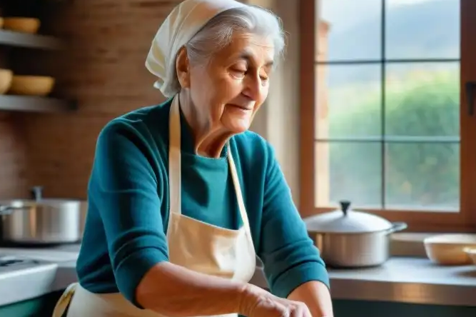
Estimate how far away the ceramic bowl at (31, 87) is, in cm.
372.1
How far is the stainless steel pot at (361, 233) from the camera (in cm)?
313.3
